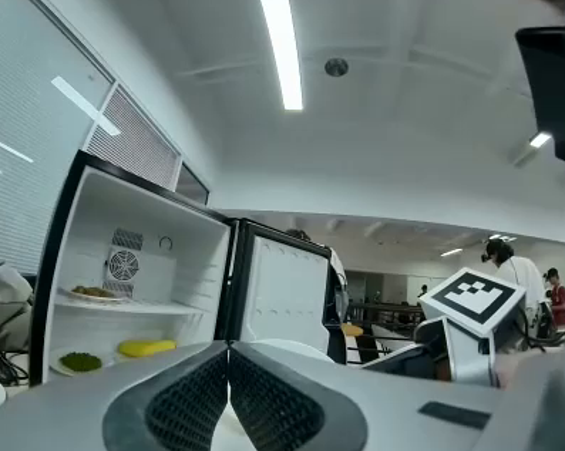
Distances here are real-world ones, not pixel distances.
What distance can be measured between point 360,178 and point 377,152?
44.6 centimetres

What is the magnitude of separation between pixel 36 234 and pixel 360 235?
16.624ft

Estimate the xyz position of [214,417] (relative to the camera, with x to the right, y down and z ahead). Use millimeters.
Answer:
(-28, 95, 80)

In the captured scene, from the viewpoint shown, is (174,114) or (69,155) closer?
(69,155)

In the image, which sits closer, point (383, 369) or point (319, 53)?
point (383, 369)

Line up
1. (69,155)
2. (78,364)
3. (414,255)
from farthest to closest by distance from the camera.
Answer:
(414,255) → (69,155) → (78,364)

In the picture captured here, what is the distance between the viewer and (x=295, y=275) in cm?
65.7

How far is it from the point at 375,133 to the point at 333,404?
335.9 centimetres

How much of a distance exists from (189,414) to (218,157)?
3361mm

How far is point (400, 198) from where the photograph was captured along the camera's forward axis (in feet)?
8.762

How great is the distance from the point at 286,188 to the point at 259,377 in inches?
113.75

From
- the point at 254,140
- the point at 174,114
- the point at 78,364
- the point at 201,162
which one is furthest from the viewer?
the point at 254,140

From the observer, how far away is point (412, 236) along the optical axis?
15.071ft

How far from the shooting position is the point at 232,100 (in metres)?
2.646

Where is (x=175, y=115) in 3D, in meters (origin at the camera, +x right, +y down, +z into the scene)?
(-1.122, -1.249, 2.037)

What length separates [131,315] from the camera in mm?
471

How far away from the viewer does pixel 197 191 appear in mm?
2834

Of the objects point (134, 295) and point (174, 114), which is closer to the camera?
point (134, 295)

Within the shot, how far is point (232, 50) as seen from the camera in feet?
6.500

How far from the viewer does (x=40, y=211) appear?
747 millimetres

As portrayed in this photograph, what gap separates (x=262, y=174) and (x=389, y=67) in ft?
6.675

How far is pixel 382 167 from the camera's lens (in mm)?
2783

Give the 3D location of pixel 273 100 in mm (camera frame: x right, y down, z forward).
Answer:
(-49, -1644, 2647)
